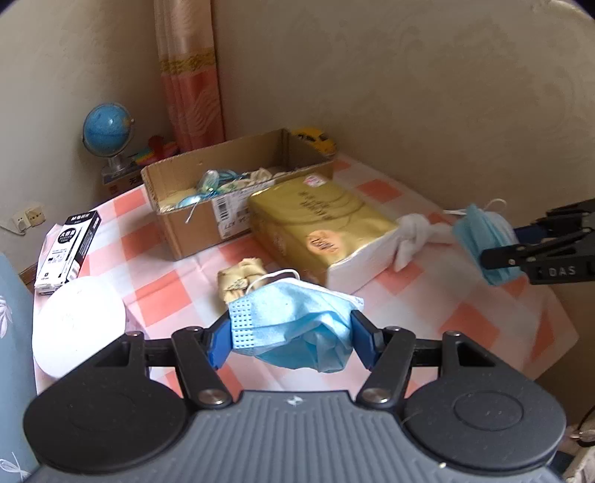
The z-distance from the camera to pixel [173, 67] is 66 centimeters.
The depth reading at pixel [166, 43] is 62 centimeters.
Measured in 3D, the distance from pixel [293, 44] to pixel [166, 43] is 48 centimeters.
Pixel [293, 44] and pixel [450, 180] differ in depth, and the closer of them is pixel [450, 180].
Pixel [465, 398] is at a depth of 5 centimeters.
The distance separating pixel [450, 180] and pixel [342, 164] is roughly 19 centimeters.
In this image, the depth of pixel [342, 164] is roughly 47 centimeters.
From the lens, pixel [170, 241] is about 28 centimeters away.
